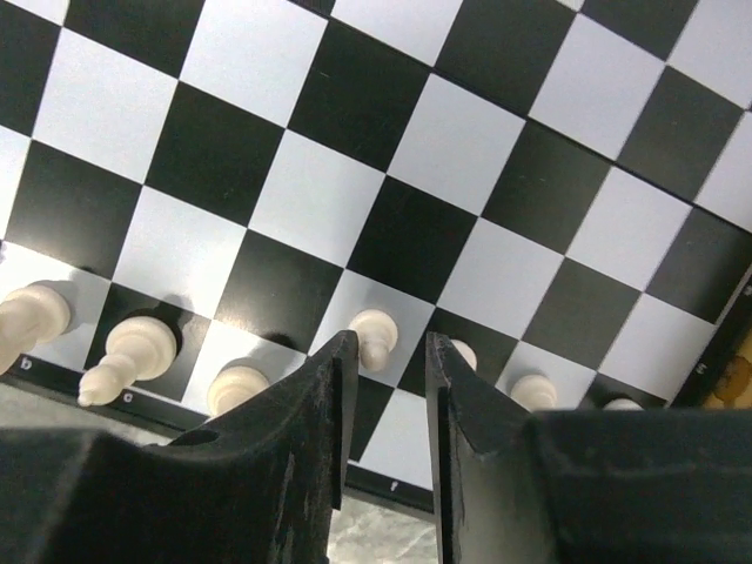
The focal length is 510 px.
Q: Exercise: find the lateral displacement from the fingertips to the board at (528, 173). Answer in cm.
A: Should be 4.2 cm to the right.
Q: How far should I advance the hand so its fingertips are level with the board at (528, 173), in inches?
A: Around 1.8 in to go.
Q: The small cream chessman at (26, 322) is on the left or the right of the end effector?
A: I'm going with left.
